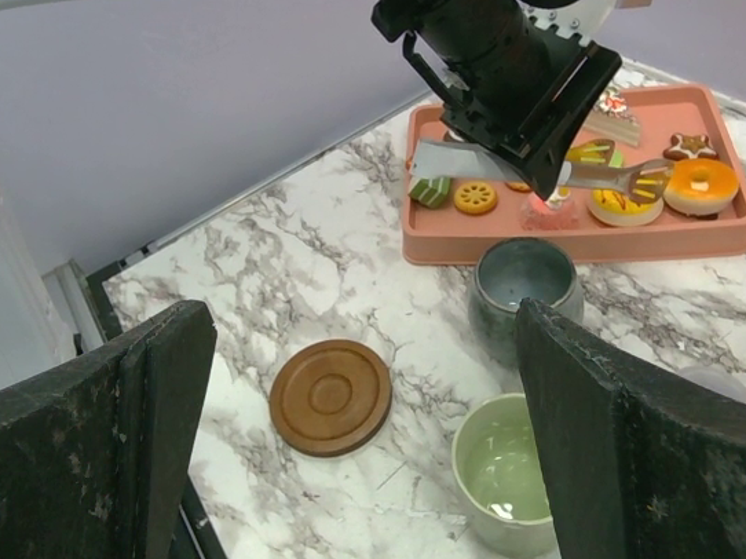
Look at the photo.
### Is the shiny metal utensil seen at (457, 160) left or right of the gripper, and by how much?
0.060 m right

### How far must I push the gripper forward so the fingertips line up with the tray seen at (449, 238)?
approx. 0.297 m

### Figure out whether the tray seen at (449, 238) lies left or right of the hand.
right

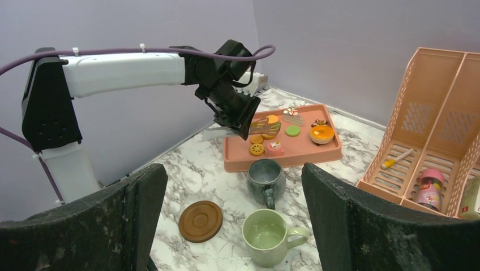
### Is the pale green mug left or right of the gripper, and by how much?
0.058 m right

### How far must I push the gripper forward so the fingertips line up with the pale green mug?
approx. 0.099 m

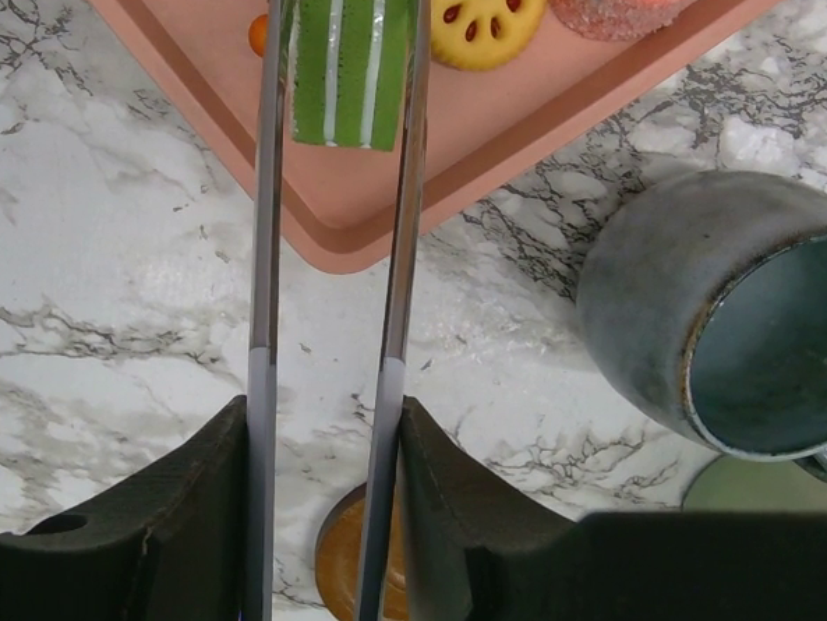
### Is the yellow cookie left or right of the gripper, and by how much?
0.050 m right

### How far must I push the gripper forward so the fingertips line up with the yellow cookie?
approx. 0.123 m

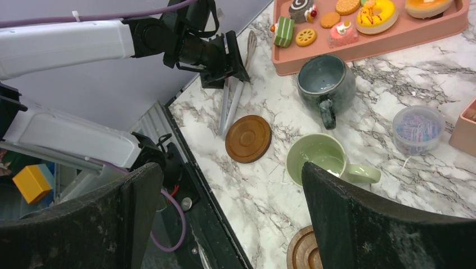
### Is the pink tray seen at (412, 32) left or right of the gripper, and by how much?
0.299 m right

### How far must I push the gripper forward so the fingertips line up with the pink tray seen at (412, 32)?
approx. 0.314 m

